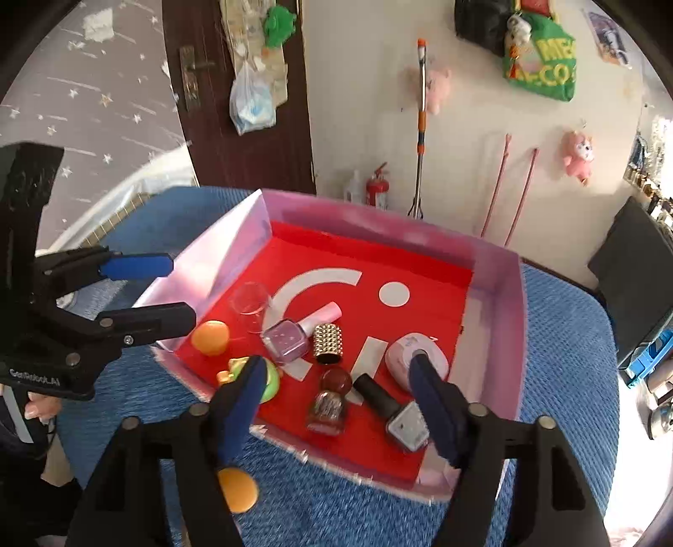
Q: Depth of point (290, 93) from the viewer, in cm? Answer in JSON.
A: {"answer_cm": 100.6}
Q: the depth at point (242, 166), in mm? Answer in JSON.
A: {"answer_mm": 981}
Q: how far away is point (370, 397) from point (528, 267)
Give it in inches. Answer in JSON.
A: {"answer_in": 11.5}
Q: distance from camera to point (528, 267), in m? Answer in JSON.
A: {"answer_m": 0.293}
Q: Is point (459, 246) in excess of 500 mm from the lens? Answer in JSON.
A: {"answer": false}
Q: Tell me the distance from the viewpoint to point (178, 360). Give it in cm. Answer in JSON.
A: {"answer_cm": 22.4}
